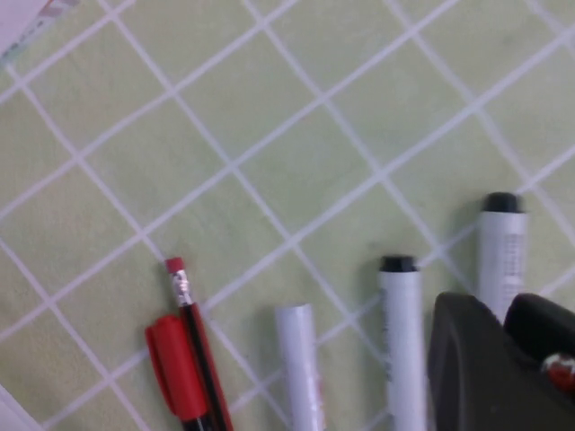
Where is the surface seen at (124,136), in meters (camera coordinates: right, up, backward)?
(-0.064, 0.035, -0.224)

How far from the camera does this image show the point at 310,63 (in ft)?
0.734

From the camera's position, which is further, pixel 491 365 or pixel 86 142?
pixel 86 142

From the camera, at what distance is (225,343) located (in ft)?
0.735

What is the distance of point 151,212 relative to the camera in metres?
0.224

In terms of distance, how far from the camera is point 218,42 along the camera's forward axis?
0.224 meters

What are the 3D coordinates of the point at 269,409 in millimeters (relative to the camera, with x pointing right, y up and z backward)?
(-5, -76, -224)

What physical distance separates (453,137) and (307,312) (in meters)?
0.093

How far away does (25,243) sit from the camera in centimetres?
22.4

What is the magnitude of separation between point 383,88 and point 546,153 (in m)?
0.072

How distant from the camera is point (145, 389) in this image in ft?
0.735

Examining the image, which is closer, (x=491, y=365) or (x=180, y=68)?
(x=491, y=365)

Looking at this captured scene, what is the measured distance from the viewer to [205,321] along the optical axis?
224mm

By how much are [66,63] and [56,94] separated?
14 mm

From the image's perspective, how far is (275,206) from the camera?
224 mm

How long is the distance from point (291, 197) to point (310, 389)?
7.6cm

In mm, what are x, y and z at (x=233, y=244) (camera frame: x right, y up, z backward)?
(-20, -9, -224)

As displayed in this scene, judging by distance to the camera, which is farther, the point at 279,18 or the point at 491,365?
the point at 279,18

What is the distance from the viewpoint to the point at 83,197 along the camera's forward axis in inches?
8.82

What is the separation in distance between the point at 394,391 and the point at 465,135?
107 millimetres

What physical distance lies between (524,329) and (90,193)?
7.05 inches
